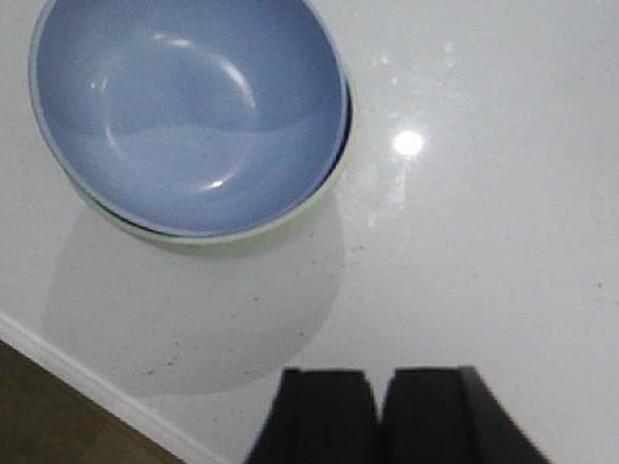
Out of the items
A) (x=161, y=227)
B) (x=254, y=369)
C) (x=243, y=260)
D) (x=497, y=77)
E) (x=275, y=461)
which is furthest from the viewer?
(x=497, y=77)

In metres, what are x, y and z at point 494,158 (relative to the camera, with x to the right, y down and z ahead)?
(0.099, -0.039, 0.404)

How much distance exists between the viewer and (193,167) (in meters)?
0.378

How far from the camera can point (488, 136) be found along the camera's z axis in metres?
0.410

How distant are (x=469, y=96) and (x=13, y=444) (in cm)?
89.6

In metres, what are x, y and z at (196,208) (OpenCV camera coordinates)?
(-0.053, -0.011, 0.363)

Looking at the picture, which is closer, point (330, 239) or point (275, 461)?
point (275, 461)

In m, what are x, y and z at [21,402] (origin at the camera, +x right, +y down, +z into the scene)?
(-0.396, 0.235, 1.108)

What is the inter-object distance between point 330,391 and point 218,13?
299mm

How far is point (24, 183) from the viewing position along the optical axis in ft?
1.325

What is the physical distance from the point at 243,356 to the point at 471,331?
0.354 ft

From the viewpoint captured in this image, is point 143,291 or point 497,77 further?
point 497,77

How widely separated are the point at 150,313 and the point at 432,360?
0.134 metres

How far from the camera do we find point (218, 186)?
378 millimetres

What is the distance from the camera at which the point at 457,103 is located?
42.0 cm

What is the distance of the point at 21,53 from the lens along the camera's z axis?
440 mm

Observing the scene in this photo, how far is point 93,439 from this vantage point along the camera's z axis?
3.550 ft

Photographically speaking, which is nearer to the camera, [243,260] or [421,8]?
[243,260]

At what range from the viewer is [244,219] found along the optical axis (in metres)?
0.347

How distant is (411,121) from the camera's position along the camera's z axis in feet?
1.365

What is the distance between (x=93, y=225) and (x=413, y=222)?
16.0 cm

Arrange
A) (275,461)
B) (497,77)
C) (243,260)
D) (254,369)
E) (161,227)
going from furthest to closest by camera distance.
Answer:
(497,77)
(243,260)
(254,369)
(161,227)
(275,461)
